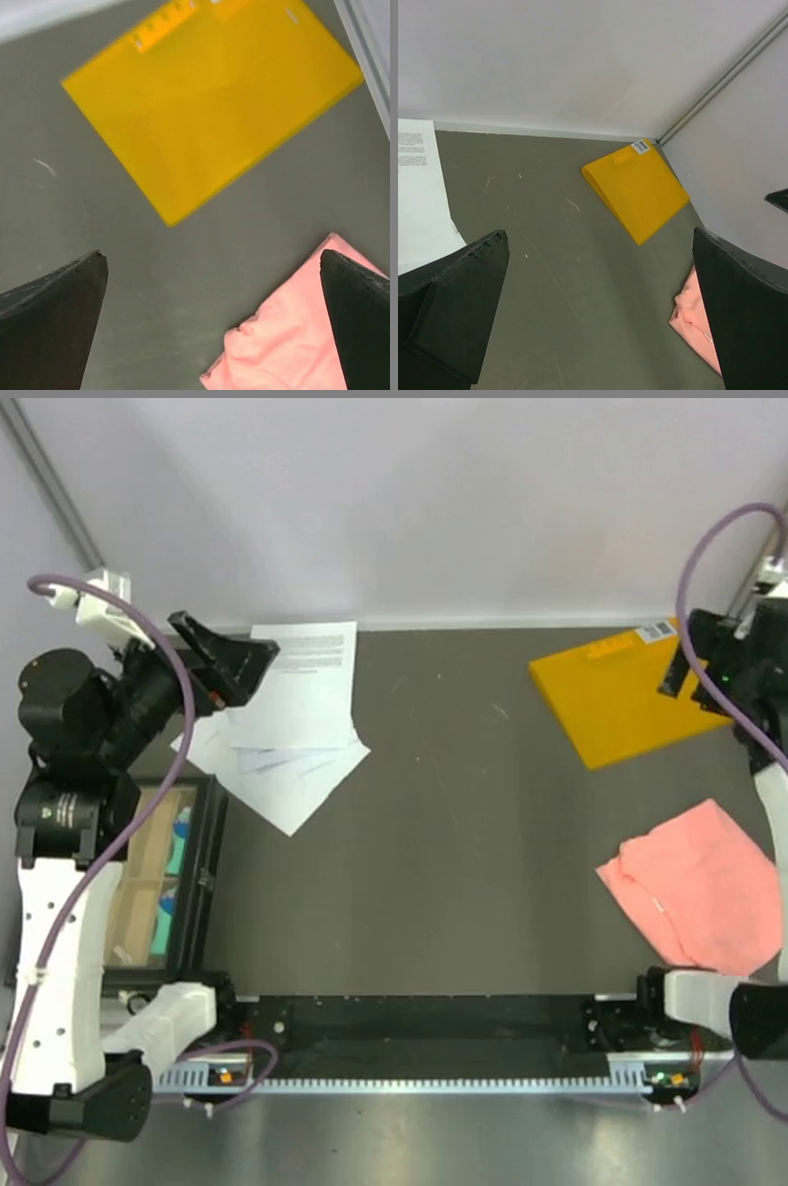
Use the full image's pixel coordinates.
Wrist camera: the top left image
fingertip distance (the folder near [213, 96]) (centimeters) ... 37
